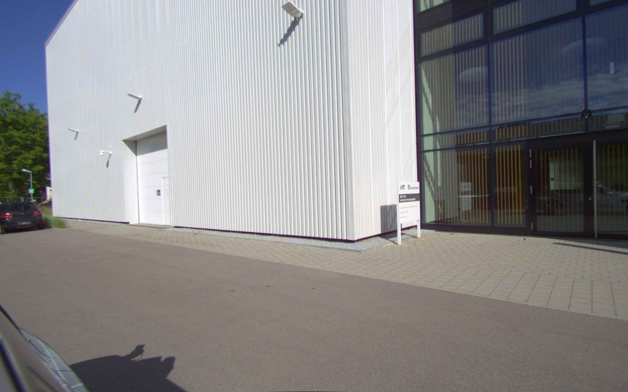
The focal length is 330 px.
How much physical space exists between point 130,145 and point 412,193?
15.5 metres

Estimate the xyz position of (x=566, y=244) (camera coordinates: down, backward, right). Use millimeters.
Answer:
(1069, -7237, 5696)

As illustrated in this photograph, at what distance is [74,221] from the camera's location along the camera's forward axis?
74.5ft

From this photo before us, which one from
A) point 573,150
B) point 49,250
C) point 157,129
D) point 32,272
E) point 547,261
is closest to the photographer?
point 547,261

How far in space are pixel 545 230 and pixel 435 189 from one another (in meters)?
3.03

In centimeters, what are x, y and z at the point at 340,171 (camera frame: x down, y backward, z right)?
(-57, -802, 77)

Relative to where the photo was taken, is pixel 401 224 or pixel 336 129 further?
pixel 401 224

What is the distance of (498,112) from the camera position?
912 centimetres

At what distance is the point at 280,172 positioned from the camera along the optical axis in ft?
30.7

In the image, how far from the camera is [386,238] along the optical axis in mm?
8706

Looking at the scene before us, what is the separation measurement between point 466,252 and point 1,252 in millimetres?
13249

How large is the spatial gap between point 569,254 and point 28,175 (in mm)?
49617

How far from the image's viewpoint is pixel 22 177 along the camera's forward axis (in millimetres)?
37879

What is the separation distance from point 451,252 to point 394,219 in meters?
2.61

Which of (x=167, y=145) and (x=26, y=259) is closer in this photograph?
(x=26, y=259)

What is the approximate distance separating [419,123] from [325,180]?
4.30 m

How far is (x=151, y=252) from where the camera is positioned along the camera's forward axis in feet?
27.8

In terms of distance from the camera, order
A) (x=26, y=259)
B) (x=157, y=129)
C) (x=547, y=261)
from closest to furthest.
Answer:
(x=547, y=261), (x=26, y=259), (x=157, y=129)

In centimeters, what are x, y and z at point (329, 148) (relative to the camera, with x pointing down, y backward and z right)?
(-113, -821, 51)

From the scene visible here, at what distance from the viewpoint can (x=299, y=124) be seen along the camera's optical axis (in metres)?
8.85

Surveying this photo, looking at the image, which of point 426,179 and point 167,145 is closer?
point 426,179

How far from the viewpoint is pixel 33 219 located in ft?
53.5

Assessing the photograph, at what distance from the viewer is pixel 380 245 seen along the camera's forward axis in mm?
7782
